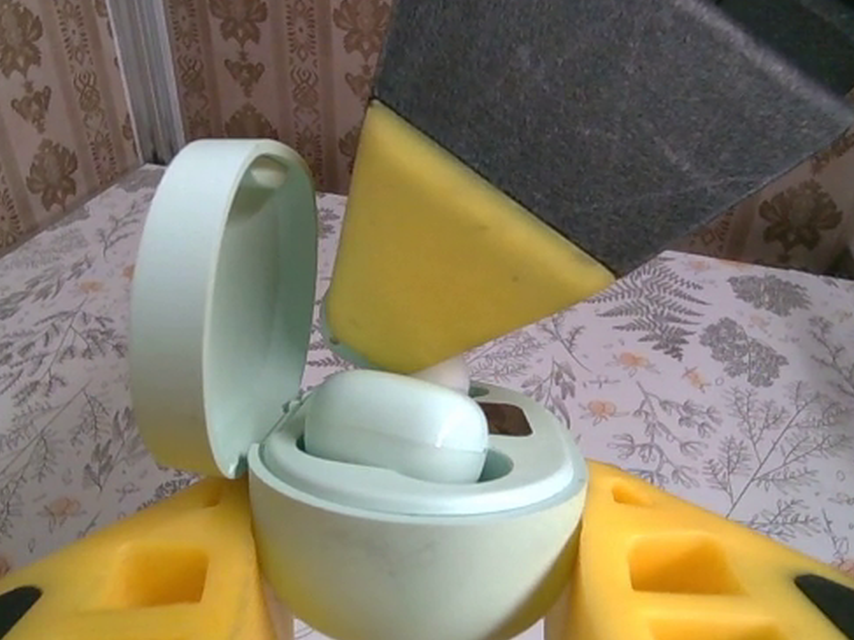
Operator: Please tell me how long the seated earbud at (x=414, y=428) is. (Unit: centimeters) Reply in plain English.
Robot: The estimated length of the seated earbud at (x=414, y=428) is 2.1cm.
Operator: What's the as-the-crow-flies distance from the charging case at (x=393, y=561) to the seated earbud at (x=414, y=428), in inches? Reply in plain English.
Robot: Measured point to point, the charging case at (x=393, y=561) and the seated earbud at (x=414, y=428) are 0.5in apart.
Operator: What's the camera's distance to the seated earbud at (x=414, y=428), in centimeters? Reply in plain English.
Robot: Looking through the camera, the seated earbud at (x=414, y=428) is about 7.1cm away.
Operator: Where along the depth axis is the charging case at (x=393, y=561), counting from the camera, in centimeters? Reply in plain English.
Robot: The range from the camera to the charging case at (x=393, y=561) is 6.3cm.
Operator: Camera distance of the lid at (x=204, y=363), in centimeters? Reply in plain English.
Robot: From the lens, the lid at (x=204, y=363) is about 6.3cm away.
